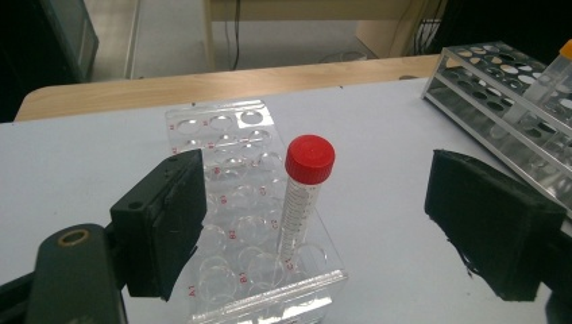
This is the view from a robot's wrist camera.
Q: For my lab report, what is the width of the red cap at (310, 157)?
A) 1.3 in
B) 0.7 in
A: B
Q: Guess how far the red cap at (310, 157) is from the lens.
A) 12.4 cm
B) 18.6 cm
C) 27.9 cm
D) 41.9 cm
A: A
